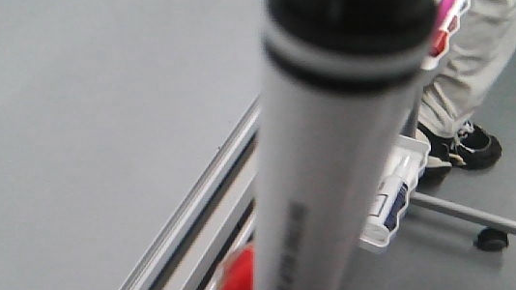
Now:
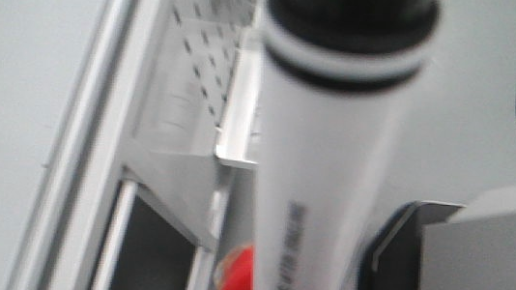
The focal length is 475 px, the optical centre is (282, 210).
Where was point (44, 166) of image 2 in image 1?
[219, 148]
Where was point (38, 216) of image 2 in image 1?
[203, 181]
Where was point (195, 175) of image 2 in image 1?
hidden
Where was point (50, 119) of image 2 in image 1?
[231, 118]
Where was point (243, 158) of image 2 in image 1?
hidden
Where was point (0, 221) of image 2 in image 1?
[182, 170]
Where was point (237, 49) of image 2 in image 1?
hidden
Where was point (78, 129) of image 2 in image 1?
[246, 133]
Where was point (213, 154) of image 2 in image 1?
hidden
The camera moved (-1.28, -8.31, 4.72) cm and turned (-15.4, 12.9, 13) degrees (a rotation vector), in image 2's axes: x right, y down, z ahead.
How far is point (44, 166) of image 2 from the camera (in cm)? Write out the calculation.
In image 1: (219, 148)
Lens distortion: small
With the camera's turn undone = (219, 148) rotated by (15.4, -12.9, -13) degrees = (66, 34)
Shift in y = 34 - 166 = -132 px
Pixels from centre = 34 - 210 = -176 px
Depth = (focal length * move down - pixels from centre * move ahead) / shift = (475 * (-8.31) - (-176) * 4.72) / (-132) = (-3947.25 - (-830.72)) / (-132) = -3116.53 / (-132) = 23.6 cm
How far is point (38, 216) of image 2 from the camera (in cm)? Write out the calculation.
In image 1: (203, 181)
Lens distortion: small
With the camera's turn undone = (203, 181) rotated by (15.4, -12.9, -13) degrees = (59, 76)
Shift in y = 76 - 216 = -140 px
Pixels from centre = 76 - 210 = -134 px
Depth = (focal length * move down - pixels from centre * move ahead) / shift = (475 * (-8.31) - (-134) * 4.72) / (-140) = (-3947.25 - (-632.48)) / (-140) = -3314.77 / (-140) = 23.7 cm
